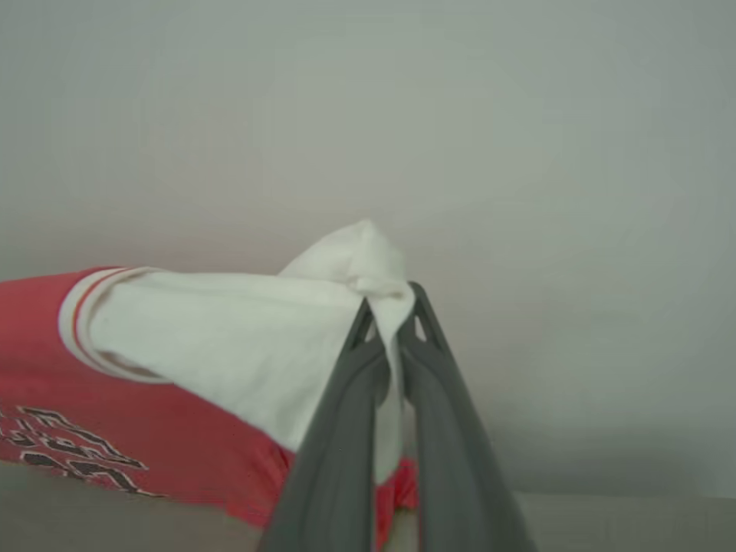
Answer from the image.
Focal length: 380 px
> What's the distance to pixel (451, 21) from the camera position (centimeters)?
About 20.0 centimetres.
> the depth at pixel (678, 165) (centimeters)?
About 22.2 centimetres.
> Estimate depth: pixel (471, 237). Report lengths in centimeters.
About 27.1 centimetres.
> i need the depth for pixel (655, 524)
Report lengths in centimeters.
About 23.4 centimetres.
